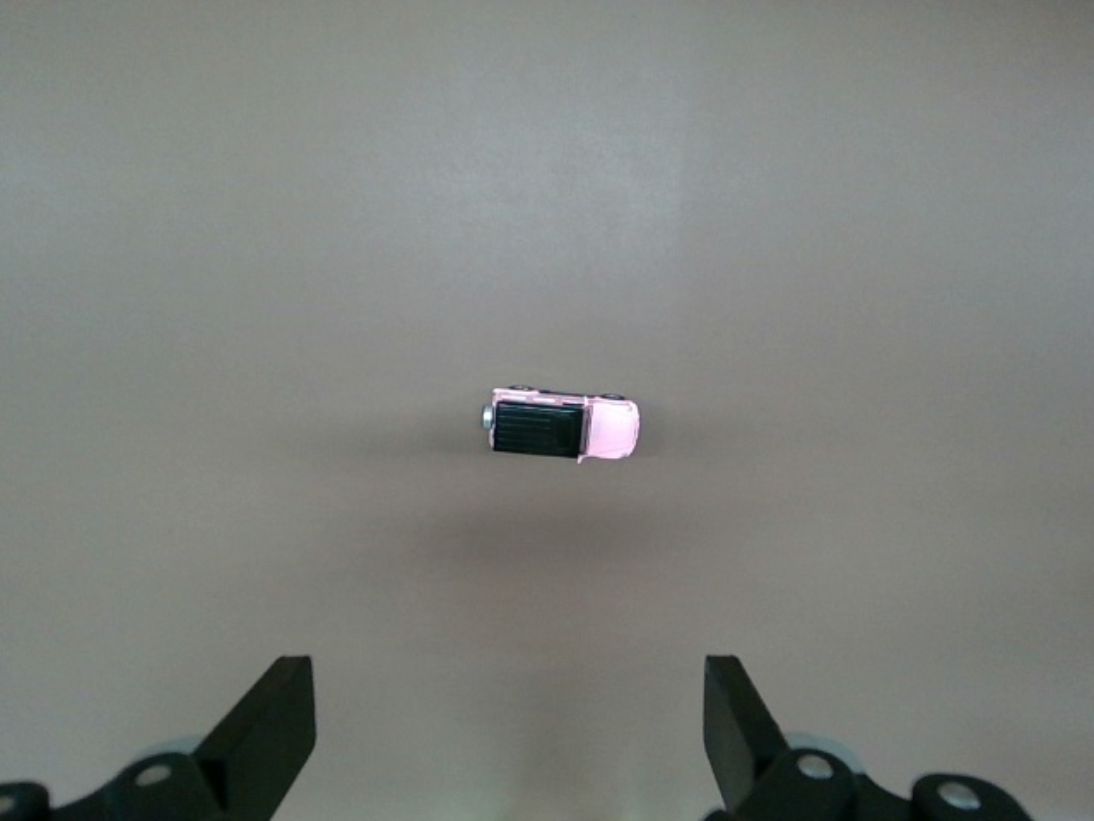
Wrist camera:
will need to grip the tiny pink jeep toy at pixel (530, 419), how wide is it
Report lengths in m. I'd estimate 0.051 m.
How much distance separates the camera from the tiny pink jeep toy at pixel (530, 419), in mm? 534 mm or so.
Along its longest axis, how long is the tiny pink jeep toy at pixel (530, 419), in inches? Roughly 5.2 in at its longest.
